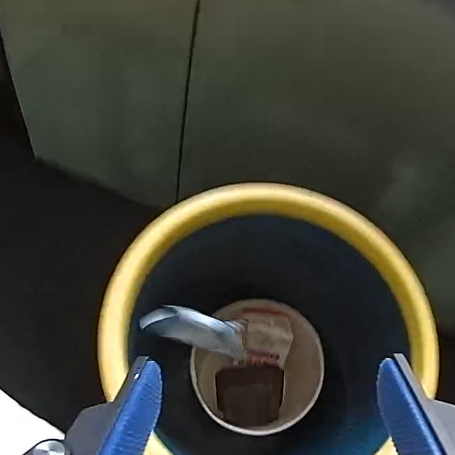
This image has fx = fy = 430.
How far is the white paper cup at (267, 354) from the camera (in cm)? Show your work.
Actual size ≈ 14.2 cm
Edges: (220, 426), (297, 310)
Size in pixels = √((297 - 220)² + (426 - 310)²) = 139 px
Depth = focal length · actual size / size in pixels = 430 · 14.2 / 139 = 43.9 cm
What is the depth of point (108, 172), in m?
0.915
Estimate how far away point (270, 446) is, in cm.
39.9
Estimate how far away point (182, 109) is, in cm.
66.4
